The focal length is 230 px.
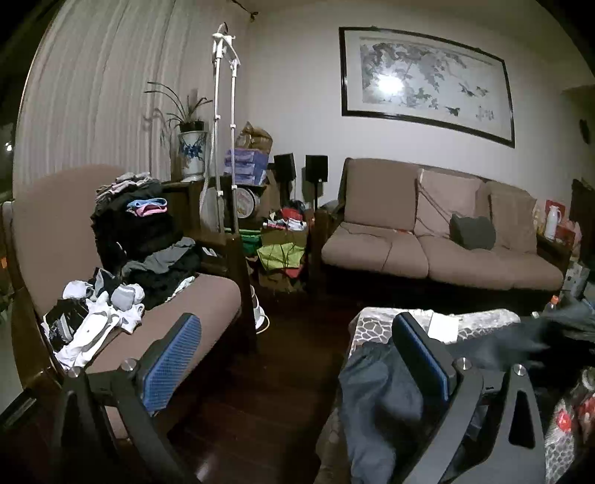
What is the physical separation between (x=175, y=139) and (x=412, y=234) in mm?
1654

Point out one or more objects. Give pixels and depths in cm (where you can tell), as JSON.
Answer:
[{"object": "white stand", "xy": [234, 149]}, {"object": "dark blue-grey garment", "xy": [376, 402]}, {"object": "brown armchair", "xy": [208, 298], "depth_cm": 71.7}, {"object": "brown sofa", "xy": [439, 253], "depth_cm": 116.7}]

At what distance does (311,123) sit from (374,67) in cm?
79.0

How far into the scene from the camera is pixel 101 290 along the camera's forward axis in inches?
21.36

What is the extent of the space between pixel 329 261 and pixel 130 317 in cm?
100.6

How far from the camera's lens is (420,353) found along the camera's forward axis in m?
0.078

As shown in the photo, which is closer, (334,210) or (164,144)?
(164,144)

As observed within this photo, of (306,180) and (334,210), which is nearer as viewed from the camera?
(334,210)

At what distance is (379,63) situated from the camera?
1.399m

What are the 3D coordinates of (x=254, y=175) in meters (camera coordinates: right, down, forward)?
(-0.328, -0.577, 1.700)

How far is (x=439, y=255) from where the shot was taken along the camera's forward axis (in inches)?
45.26

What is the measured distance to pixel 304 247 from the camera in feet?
4.759

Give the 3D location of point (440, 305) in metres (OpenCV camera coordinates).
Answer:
(0.845, 0.331, 1.143)

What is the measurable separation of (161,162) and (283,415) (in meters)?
1.375

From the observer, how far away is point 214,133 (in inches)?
32.70

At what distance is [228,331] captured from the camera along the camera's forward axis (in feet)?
2.594

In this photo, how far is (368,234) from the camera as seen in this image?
142.7 cm
